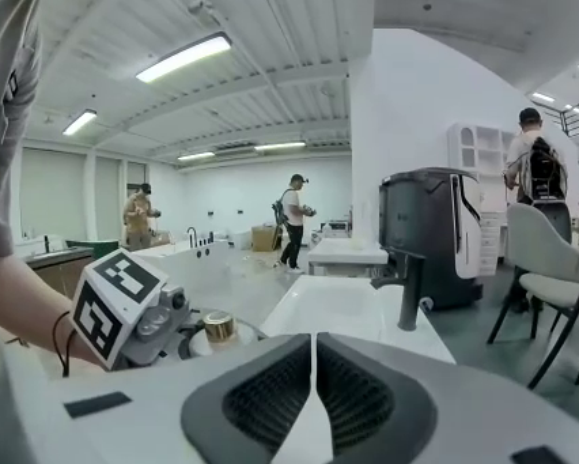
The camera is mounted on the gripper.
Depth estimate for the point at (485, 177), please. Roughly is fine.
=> 191 cm.
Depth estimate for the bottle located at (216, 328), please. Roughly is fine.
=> 18 cm.
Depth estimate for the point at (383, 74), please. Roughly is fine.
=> 219 cm.
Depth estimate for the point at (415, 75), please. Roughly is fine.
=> 209 cm.
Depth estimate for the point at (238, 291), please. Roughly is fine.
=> 289 cm.
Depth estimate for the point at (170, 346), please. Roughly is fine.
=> 17 cm.
